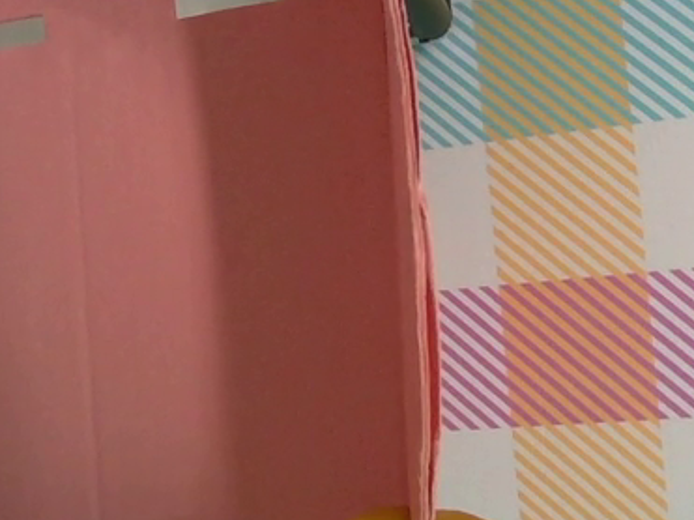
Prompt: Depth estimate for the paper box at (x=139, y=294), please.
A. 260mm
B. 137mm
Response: B

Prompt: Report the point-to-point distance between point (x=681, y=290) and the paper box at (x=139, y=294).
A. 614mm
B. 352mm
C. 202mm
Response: B

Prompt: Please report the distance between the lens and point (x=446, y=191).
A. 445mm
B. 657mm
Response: A

